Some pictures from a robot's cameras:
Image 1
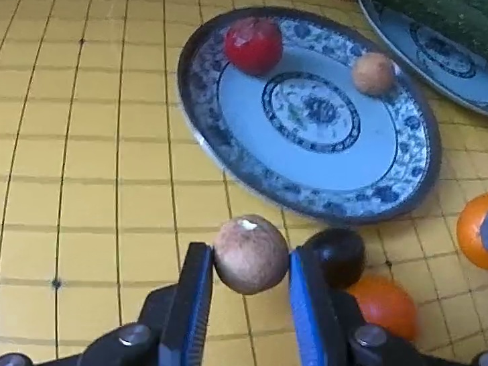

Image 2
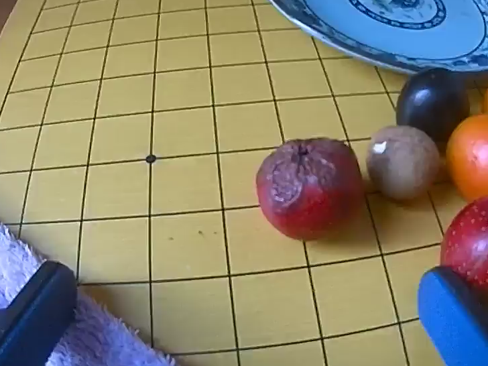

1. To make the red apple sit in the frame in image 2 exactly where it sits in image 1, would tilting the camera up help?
No.
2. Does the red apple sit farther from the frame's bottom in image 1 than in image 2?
Yes.
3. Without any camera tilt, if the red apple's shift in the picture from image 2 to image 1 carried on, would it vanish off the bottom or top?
Top.
